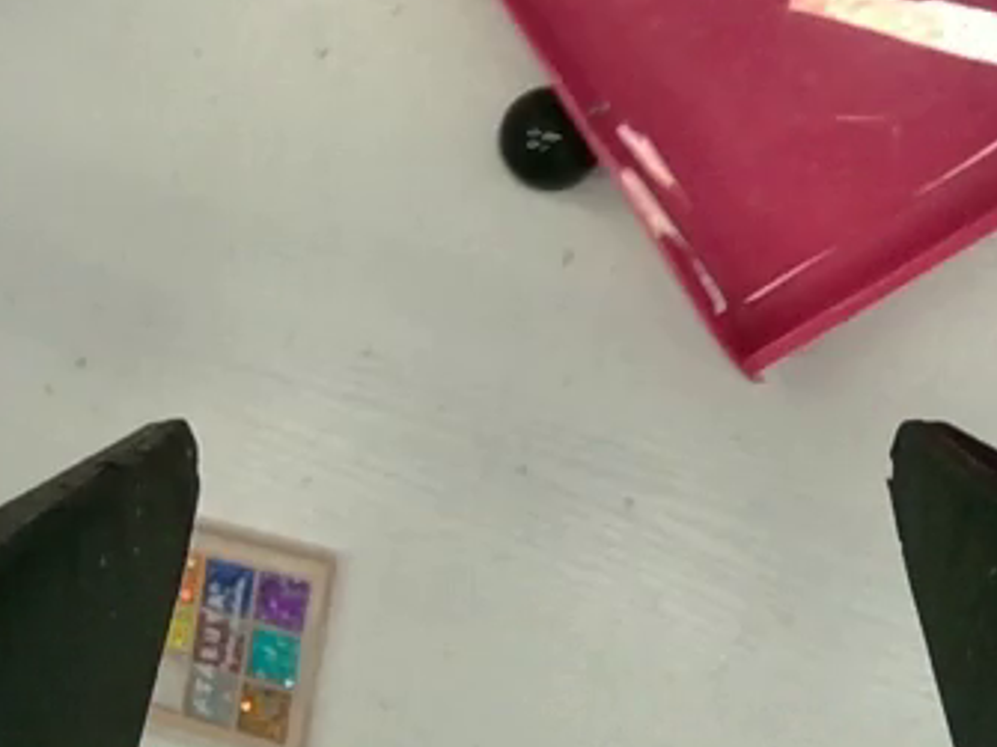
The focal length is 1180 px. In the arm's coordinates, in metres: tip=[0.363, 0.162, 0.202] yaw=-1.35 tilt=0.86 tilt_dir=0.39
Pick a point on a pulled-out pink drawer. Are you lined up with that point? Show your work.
Pulled-out pink drawer: pixel (837, 55)
Going straight down, the gripper lands at: (675, 346)
Error right in the picture ≈ 0.047 m
Error up in the picture ≈ 0.084 m
Picture right, in the arm's axes = (cos(yaw), sin(yaw)) = (cos(-1.35), sin(-1.35)) = (0.219, -0.976)
Picture up, in the arm's axes = (-sin(yaw), cos(yaw)) = (0.976, 0.219)
Move = error right × picture right + error up × picture up = 0.047 × (0.219, -0.976) + 0.084 × (0.976, 0.219) = (0.092, -0.027) m
New position = tip + move = (0.363, 0.162) + (0.092, -0.027) = (0.455, 0.135) m
Length of the move = √(0.092² + (-0.027)²) = 0.096 m
Lined up (within 0.02 m)? 0.096 ≥ 0.02, so no
